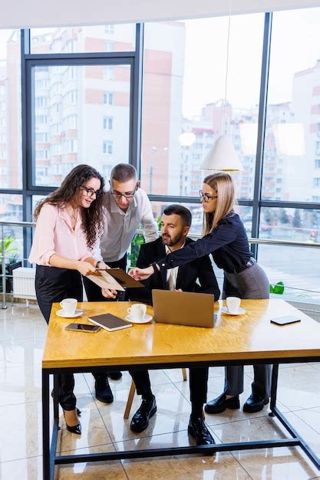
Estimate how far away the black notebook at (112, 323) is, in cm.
206.6
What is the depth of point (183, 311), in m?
2.008
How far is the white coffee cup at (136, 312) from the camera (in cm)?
208.6
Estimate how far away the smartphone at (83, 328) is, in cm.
197.8
